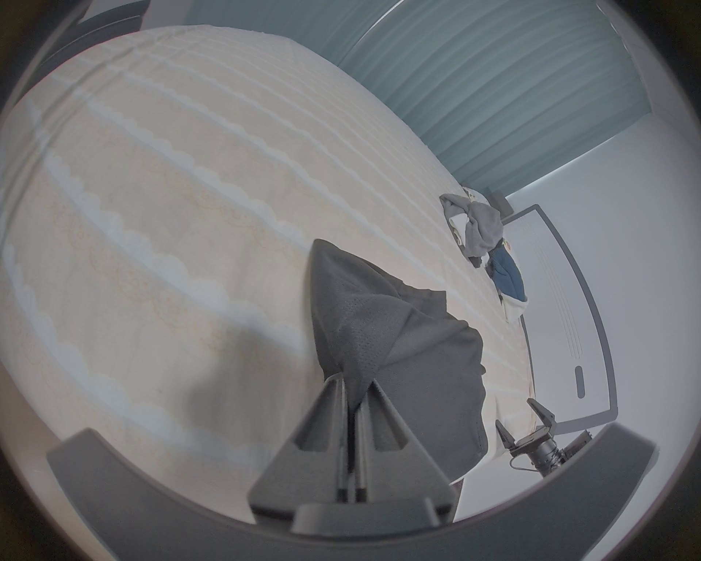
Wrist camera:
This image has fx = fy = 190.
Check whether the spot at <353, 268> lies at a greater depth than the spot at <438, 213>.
no
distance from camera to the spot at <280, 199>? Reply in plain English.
Somewhere near 15.6 cm.
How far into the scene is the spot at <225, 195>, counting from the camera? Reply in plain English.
It's roughly 12.4 cm from the lens.
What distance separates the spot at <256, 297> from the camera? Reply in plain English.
Its depth is about 11.5 cm.
